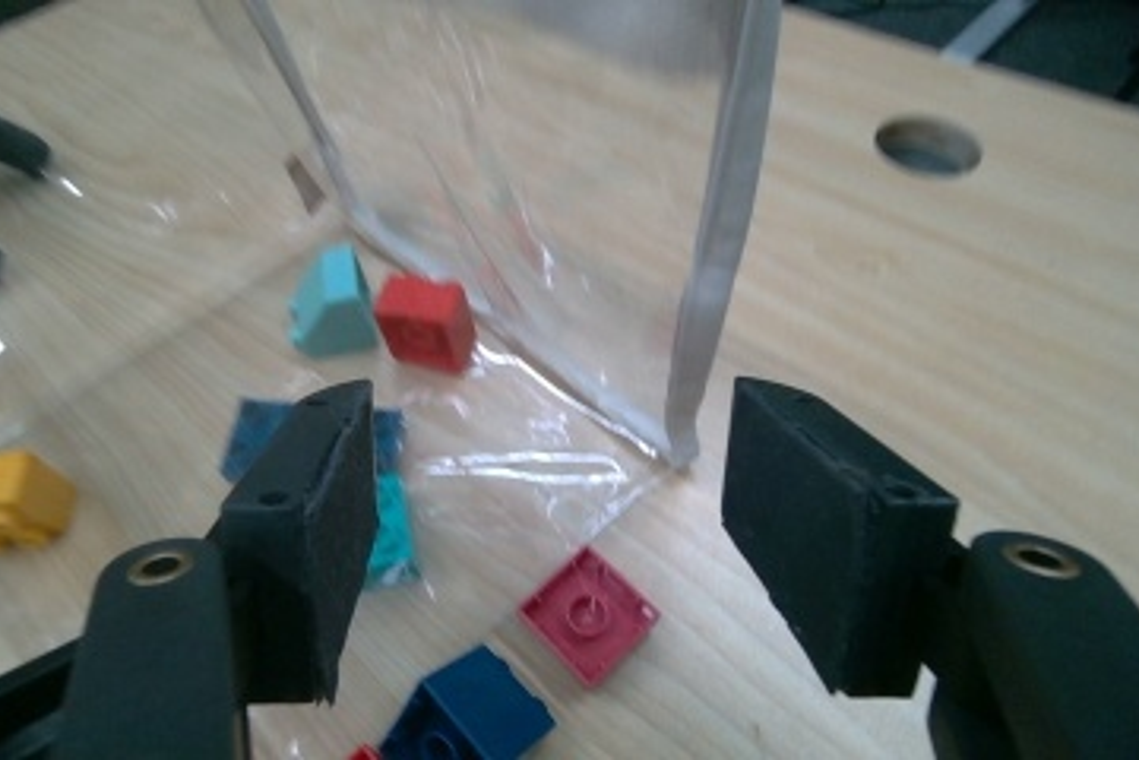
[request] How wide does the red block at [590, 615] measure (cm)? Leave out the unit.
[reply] 3.2
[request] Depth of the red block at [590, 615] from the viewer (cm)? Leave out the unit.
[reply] 21.4
